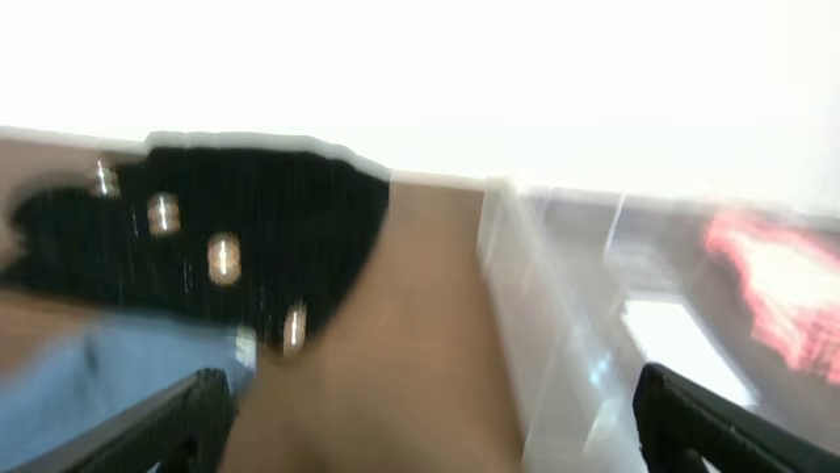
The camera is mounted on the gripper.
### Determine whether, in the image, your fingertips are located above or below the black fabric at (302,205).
below

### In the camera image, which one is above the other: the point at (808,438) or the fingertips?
the fingertips

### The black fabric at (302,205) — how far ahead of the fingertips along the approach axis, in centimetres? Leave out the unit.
32.2

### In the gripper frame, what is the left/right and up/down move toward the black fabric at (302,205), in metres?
left 0.120, then down 0.086

